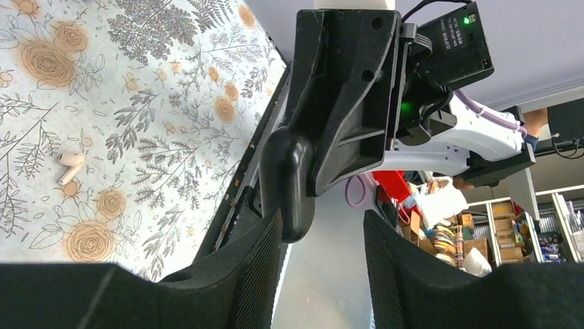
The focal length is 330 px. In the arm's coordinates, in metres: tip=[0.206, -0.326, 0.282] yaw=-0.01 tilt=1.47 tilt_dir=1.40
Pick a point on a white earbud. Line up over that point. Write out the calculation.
White earbud: pixel (71, 159)
Going straight down, the gripper lands at: (49, 275)
Gap right in the picture: about -0.020 m, after correcting for the viewing angle (in raw pixels, the point is right of the landing spot)
Gap up in the picture: about 0.100 m
Picture right, in the arm's axes = (cos(yaw), sin(yaw)) = (cos(-0.01), sin(-0.01)) = (1.000, -0.010)
Picture up, in the arm's axes = (-sin(yaw), cos(yaw)) = (0.010, 1.000)
Move = gap right * picture right + gap up * picture up = -0.020 * (1.000, -0.010) + 0.100 * (0.010, 1.000) = (-0.019, 0.100) m
New position = tip + move = (0.206, -0.326) + (-0.019, 0.100) = (0.187, -0.226) m
Length of the move = sqrt((-0.019)^2 + 0.100^2) = 0.102 m
Lined up before the move (within 0.02 m)? 0.102 >= 0.02, so no
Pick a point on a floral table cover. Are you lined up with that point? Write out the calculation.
Floral table cover: pixel (142, 71)
Going straight down, the gripper lands at: (49, 275)
Gap right in the picture: about 0.010 m
Gap up in the picture: about 0.238 m
Picture right, in the arm's axes = (cos(yaw), sin(yaw)) = (cos(-0.01), sin(-0.01)) = (1.000, -0.010)
Picture up, in the arm's axes = (-sin(yaw), cos(yaw)) = (0.010, 1.000)
Move = gap right * picture right + gap up * picture up = 0.010 * (1.000, -0.010) + 0.238 * (0.010, 1.000) = (0.012, 0.238) m
New position = tip + move = (0.206, -0.326) + (0.012, 0.238) = (0.218, -0.088) m
Length of the move = sqrt(0.012^2 + 0.238^2) = 0.238 m
Lined up (within 0.02 m)? 0.238 >= 0.02, so no
